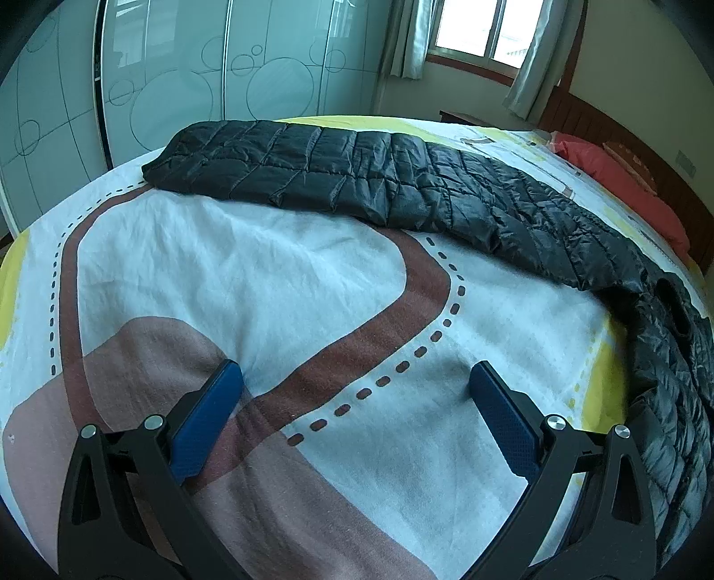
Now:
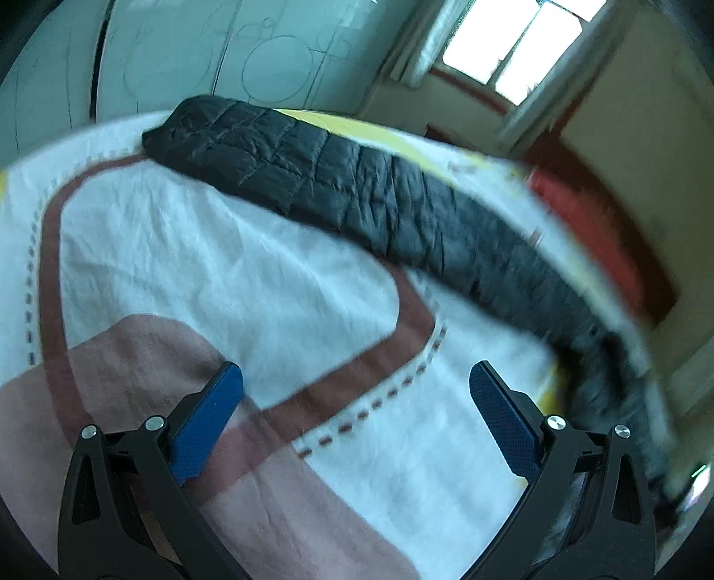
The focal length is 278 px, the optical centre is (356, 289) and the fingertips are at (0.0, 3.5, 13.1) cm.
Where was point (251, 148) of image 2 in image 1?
[243, 156]
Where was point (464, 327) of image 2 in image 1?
[489, 285]
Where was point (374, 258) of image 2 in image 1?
[375, 228]
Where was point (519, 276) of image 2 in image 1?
[548, 227]
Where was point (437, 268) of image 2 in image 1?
[447, 227]
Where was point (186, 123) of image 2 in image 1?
[182, 150]
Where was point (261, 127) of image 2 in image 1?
[252, 137]
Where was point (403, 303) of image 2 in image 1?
[410, 268]
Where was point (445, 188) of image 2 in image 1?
[453, 154]
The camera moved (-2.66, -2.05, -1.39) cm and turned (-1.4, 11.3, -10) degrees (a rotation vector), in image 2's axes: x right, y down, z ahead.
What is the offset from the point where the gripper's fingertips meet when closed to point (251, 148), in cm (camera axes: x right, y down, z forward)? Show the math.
In image 1: (243, 156)
Lens distortion: large, but it mostly cancels out here
Corrected for the turn = (243, 156) rotated by (1.4, -11.3, 10) degrees = (201, 109)
Parallax in x = 201 - 251 = -50 px
Pixels from centre = 201 - 356 = -155 px
Depth = (focal length · move right - pixels from centre · move ahead) / parallax = (278 · (-2.66) - (-155) · (-1.39)) / (-50) = (-739.48 - 215.45) / (-50) = -954.93 / (-50) = 19.1 cm
Right of the camera ≈ -8.5 cm
Down from the camera ≈ -11.3 cm
From the fingertips = (right, down, depth) - fingertips = (-8.5, -11.3, 19.1) - (0.0, 3.5, 13.1) = (-8.5, -14.8, 6.0) cm
Is that point where the fingertips would close? no
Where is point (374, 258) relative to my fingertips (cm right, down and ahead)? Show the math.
In image 1: (375, 228)
Lens distortion: small
Corrected for the turn = (375, 228) rotated by (1.4, -11.3, 10) degrees = (331, 220)
Parallax in x = 331 - 374 = -43 px
Pixels from centre = 331 - 356 = -25 px
Depth = (focal length · move right - pixels from centre · move ahead) / parallax = (278 · (-2.66) - (-25) · (-1.39)) / (-43) = (-739.48 - 34.75) / (-43) = -774.23 / (-43) = 18.0 cm
Right of the camera = (x - centre x) · depth / focal length = (374 - 356) · 18.0 / 278 = 1.2 cm
Down from the camera = (y - centre y) · depth / focal length = (258 - 289) · 18.0 / 278 = -2.0 cm
From the fingertips = (right, down, depth) - fingertips = (1.2, -2.0, 18.0) - (0.0, 3.5, 13.1) = (1.2, -5.5, 4.9) cm
Is that point where the fingertips would close? no
